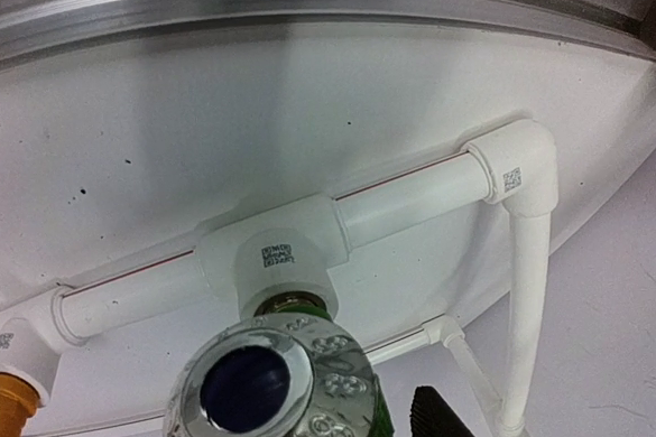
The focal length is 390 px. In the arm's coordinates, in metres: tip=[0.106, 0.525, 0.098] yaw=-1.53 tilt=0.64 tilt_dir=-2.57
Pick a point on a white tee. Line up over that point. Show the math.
White tee: at (278, 260)
Spot straight below the gripper: (240, 146)
Error right in the image: about 0.002 m
Error up in the image: about -0.031 m
Image right, in the arm's axes = (cos(yaw), sin(yaw)) = (cos(-1.53), sin(-1.53)) = (0.041, -0.999)
Image up, in the arm's axes = (-sin(yaw), cos(yaw)) = (0.999, 0.041)
Move = error right * image right + error up * image up = 0.002 * (0.041, -0.999) + (-0.031) * (0.999, 0.041) = (-0.031, -0.003) m
Target = tip + move = (0.106, 0.525) + (-0.031, -0.003) = (0.075, 0.522) m
Distance to move = sqrt((-0.031)^2 + (-0.003)^2) = 0.031 m
Already lined up (within 0.02 m)? 0.031 >= 0.02, so no
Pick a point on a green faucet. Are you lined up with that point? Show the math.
Green faucet: at (271, 405)
Spot straight below the gripper: (240, 146)
Error right in the image: about -0.013 m (measured parallel to the ground, though from here the point appears right of the landing spot)
Error up in the image: about 0.023 m (measured parallel to the ground, though from here the point appears below the landing spot)
Image right, in the arm's axes = (cos(yaw), sin(yaw)) = (cos(-1.53), sin(-1.53)) = (0.041, -0.999)
Image up, in the arm's axes = (-sin(yaw), cos(yaw)) = (0.999, 0.041)
Move = error right * image right + error up * image up = -0.013 * (0.041, -0.999) + 0.023 * (0.999, 0.041) = (0.022, 0.014) m
Target = tip + move = (0.106, 0.525) + (0.022, 0.014) = (0.128, 0.539) m
Distance to move = sqrt(0.022^2 + 0.014^2) = 0.026 m
Lined up (within 0.02 m)? 0.026 >= 0.02, so no
